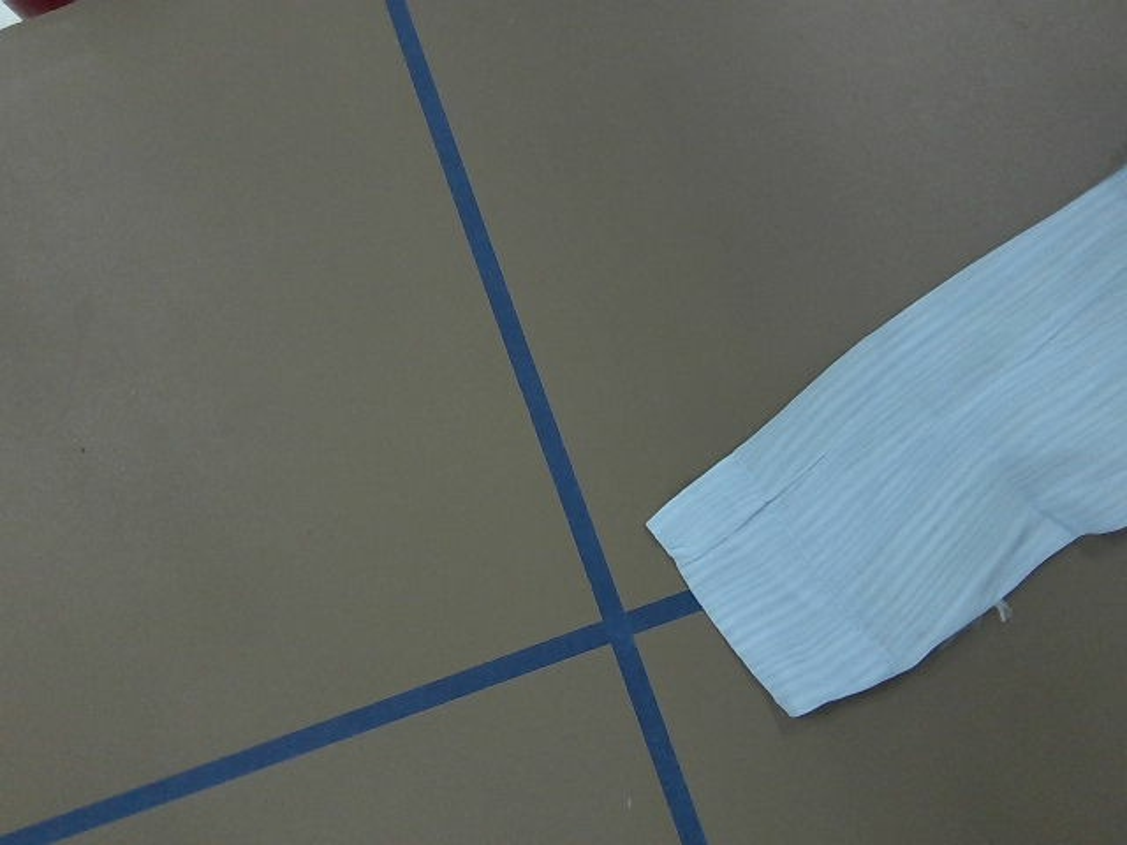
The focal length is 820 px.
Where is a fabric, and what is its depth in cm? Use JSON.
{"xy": [953, 453], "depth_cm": 35.1}
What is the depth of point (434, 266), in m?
0.387
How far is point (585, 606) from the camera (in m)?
0.352
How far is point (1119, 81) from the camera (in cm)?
37.9
